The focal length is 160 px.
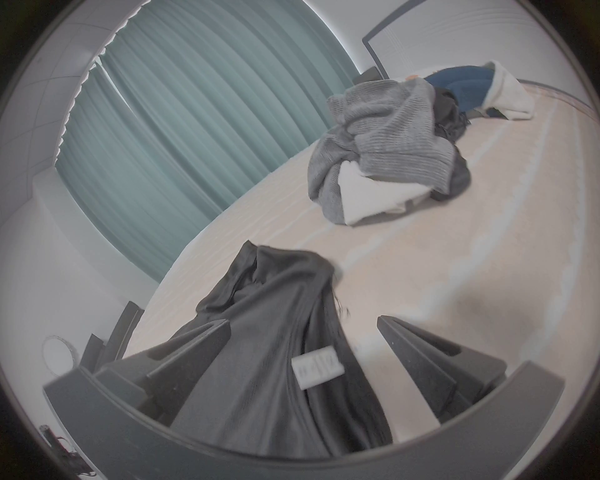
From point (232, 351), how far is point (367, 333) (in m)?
0.15

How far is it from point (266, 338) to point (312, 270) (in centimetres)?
8.0

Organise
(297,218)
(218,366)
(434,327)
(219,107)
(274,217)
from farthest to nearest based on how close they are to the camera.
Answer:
(219,107), (274,217), (297,218), (218,366), (434,327)

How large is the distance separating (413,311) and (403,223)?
0.09m

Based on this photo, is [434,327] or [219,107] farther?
[219,107]

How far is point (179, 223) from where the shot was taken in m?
1.44

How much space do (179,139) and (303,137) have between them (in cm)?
105.9

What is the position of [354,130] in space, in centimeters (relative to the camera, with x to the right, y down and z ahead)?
(7.1, -14.2, 17.9)

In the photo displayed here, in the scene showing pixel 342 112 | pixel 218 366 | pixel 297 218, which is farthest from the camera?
pixel 297 218

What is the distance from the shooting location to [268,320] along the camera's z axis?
15.0cm

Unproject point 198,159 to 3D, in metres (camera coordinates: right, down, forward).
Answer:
(-0.858, -0.688, 1.150)

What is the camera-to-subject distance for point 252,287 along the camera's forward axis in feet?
0.67

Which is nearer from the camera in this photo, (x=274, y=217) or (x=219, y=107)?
(x=274, y=217)

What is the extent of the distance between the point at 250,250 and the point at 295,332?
0.17 metres

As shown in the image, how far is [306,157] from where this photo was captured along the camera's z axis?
2.093 ft

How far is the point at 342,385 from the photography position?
0.265 ft

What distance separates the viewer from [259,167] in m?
1.27

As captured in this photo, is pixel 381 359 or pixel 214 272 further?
pixel 214 272

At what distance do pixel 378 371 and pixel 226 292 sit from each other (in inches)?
8.17

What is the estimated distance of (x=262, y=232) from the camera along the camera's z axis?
34.5cm

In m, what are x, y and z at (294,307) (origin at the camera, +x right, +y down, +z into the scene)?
(-0.005, 0.061, 0.141)

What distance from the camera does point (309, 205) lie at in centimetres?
29.7

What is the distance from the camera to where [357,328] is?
0.356 feet
